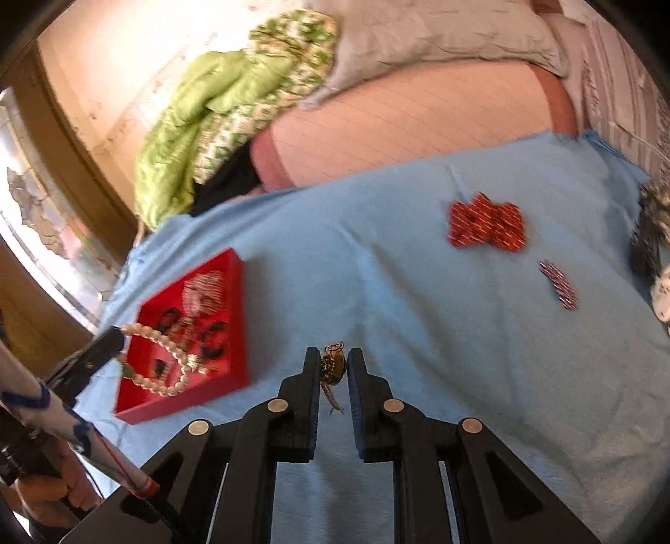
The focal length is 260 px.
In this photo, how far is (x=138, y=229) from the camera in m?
1.001

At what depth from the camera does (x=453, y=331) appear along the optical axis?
0.654 feet

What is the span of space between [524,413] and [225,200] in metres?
0.742

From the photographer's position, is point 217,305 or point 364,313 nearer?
point 364,313

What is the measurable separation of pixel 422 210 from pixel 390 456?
0.318 meters

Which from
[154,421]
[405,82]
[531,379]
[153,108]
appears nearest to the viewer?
[531,379]

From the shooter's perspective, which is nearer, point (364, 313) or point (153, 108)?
point (364, 313)

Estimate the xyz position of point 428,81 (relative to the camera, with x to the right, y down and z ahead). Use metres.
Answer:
(0.195, -0.413, 0.359)

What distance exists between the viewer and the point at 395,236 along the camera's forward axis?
0.308 meters

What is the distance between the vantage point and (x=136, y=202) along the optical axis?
677 mm

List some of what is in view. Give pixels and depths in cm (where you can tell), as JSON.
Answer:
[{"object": "small gold-coloured ornament", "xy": [333, 365], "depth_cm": 11.4}, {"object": "necklace", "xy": [167, 356]}, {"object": "red tray", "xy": [239, 293], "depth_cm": 33.8}]

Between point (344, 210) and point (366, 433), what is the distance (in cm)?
36.9

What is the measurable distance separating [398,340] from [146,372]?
1.233 feet

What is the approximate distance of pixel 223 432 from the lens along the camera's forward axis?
0.066 meters

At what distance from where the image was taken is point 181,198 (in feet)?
2.096

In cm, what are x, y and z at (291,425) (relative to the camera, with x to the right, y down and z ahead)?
(-1.2, 4.2, 7.1)

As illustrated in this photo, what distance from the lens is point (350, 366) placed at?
106mm

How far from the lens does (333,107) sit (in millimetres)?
437
